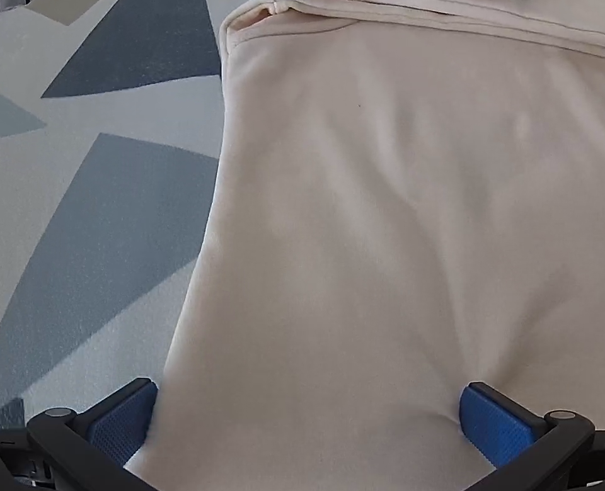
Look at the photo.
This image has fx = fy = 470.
Give the depth of pixel column 21, row 40 relative to the camera.
Answer: 265 millimetres.
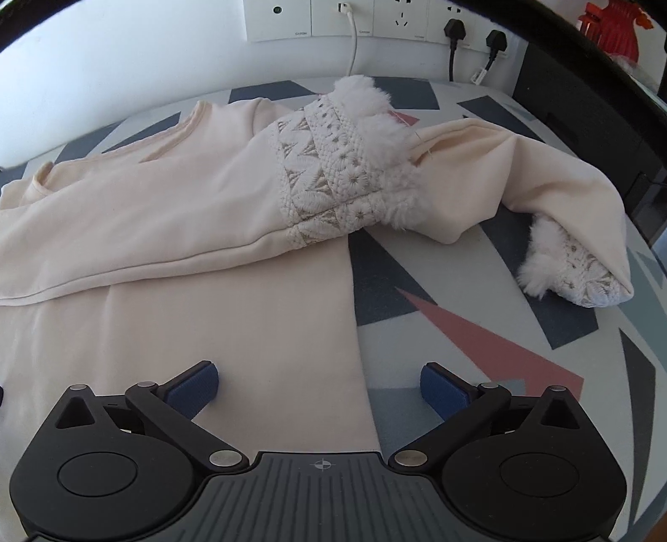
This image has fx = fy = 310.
Give the depth of pixel column 76, row 187 relative to the camera.
Answer: 201 millimetres.
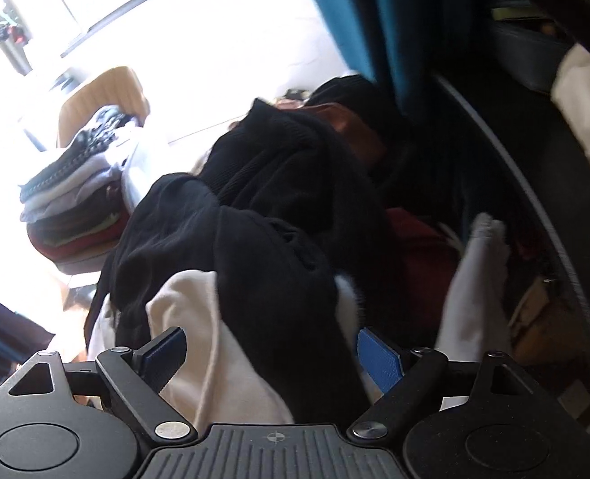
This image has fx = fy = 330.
Give the depth of pixel column 536, row 178 relative to the camera.
Answer: 209 millimetres.
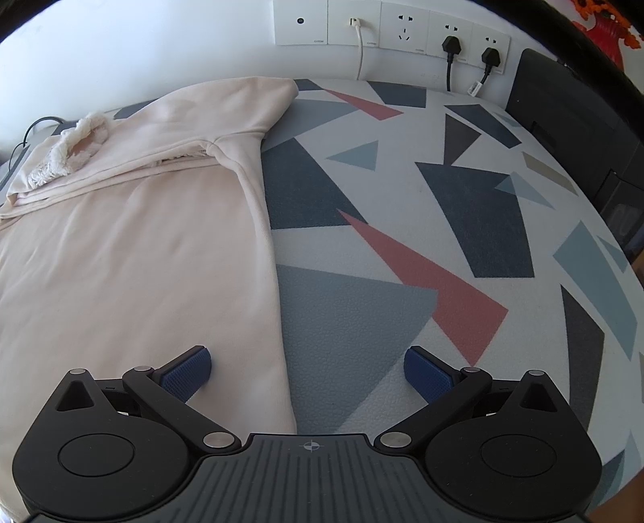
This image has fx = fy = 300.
Give the depth of pixel column 372, row 208 relative to the camera.
Answer: 222 millimetres.
